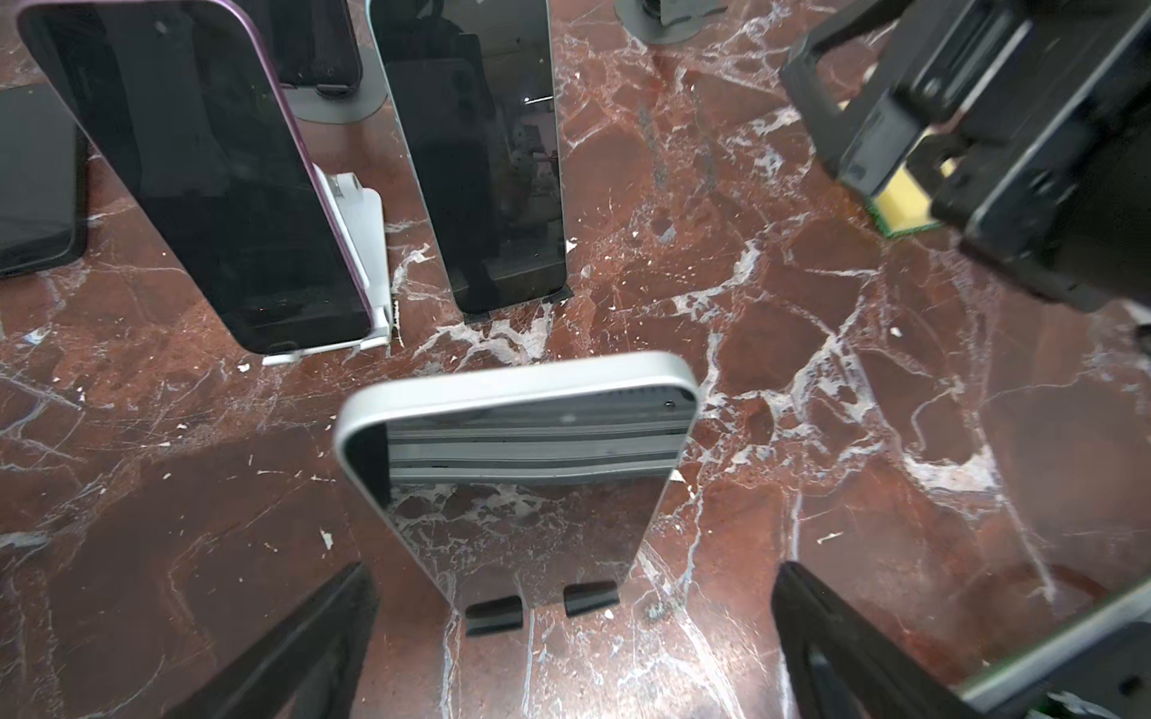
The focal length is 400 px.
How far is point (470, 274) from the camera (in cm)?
23.0
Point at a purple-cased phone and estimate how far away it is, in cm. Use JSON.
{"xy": [270, 68], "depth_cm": 15.6}
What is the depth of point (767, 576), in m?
0.231
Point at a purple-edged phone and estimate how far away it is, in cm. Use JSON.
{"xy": [162, 76], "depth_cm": 14.8}
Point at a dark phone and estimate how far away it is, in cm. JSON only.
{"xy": [465, 58], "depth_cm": 16.7}
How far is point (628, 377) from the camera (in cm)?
7.4
